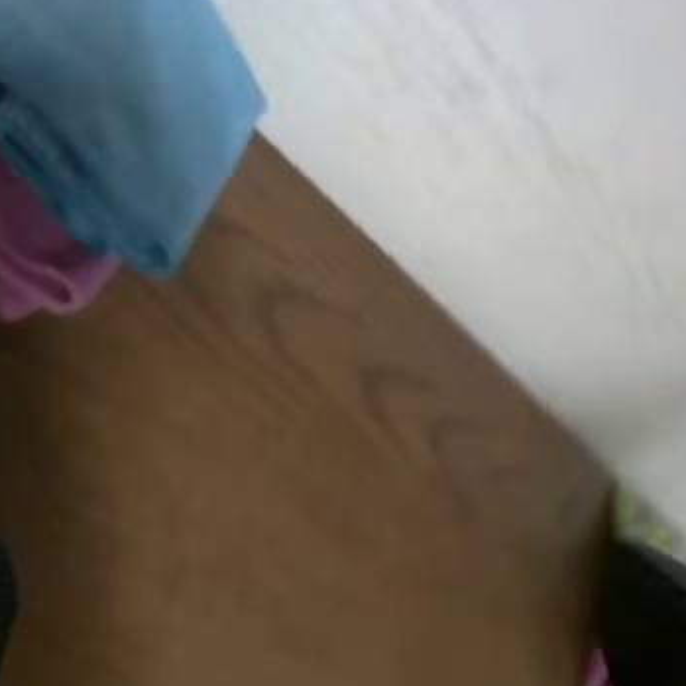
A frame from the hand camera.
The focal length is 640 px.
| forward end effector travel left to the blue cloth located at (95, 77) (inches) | 7.6 |
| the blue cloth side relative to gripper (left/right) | left |
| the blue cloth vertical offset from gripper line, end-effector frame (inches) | 2.2 up |
